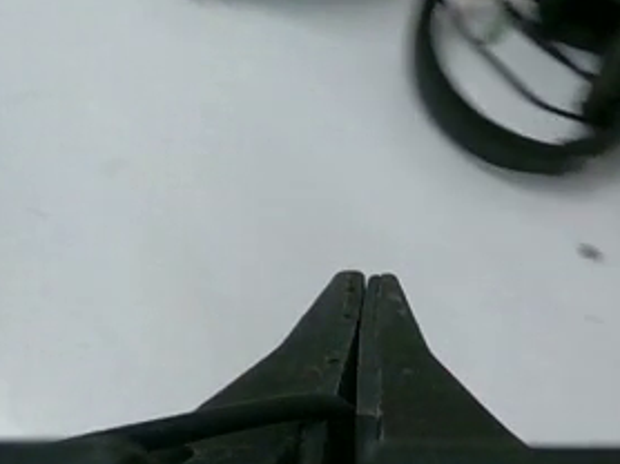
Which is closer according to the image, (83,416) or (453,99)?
(83,416)

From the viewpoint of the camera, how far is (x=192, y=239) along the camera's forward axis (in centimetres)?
45.1

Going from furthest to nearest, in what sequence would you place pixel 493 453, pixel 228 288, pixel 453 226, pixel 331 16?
pixel 331 16
pixel 453 226
pixel 228 288
pixel 493 453

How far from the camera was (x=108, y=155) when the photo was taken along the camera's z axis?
0.473 m

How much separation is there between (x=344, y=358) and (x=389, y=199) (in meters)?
0.379

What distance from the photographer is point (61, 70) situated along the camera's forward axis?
0.501 meters

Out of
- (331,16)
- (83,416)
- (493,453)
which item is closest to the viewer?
(493,453)

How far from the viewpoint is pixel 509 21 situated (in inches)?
22.56

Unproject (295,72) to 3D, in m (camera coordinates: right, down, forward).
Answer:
(-0.008, -0.096, 0.524)

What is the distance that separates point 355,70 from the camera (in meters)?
0.532

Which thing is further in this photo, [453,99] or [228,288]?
[453,99]

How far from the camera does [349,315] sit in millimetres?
122

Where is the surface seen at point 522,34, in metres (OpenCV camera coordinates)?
(0.143, -0.132, 0.570)

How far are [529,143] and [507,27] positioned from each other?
125mm

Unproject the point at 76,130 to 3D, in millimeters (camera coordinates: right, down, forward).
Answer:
(-123, -55, 479)

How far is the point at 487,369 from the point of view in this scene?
0.431 meters

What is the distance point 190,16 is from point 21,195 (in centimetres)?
15.8

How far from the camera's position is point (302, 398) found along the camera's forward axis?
9.1 centimetres

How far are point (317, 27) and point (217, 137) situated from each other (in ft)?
0.364

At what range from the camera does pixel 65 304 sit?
0.423 m

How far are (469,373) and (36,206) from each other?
0.754 feet

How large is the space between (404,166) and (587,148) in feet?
0.342
